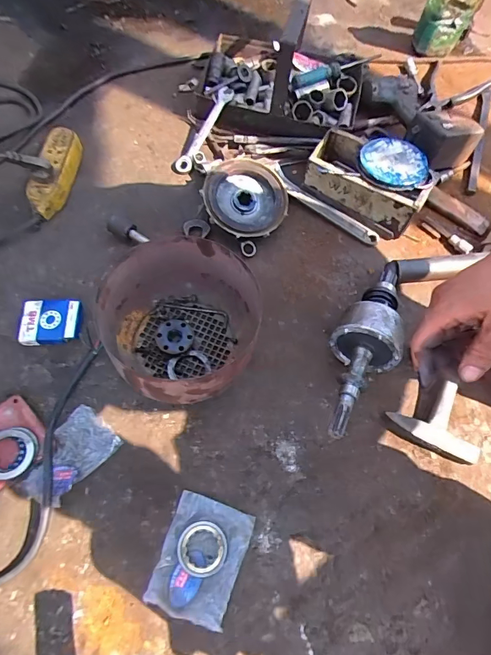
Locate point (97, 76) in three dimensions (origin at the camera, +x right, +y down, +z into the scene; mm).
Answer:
(-310, -526, 861)

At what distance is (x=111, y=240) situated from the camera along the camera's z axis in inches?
27.16

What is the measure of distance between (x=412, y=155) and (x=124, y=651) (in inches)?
32.06

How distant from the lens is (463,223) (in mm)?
754

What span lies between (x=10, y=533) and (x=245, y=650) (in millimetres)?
312

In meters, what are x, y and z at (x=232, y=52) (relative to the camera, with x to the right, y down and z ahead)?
(-0.028, -0.593, 0.885)

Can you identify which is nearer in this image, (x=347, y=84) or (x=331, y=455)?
(x=331, y=455)

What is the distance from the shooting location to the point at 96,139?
0.79 m

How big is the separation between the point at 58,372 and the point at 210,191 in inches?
14.81

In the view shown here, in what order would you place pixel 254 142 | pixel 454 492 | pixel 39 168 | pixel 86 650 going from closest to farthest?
pixel 86 650, pixel 454 492, pixel 39 168, pixel 254 142

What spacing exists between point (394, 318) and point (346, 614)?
373 mm

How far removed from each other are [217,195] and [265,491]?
1.602 ft

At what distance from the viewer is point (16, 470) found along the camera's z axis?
522mm

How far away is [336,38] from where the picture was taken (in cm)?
97.1

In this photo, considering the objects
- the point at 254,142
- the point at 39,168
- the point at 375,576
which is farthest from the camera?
the point at 254,142

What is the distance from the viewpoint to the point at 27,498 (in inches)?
20.48

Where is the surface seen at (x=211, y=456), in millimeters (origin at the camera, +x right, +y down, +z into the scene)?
(-46, 176, 561)

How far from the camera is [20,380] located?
58.3cm

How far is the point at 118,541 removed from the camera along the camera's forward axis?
20.16 inches

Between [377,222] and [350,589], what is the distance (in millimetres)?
563

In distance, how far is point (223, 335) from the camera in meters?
0.64

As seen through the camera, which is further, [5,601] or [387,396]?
[387,396]
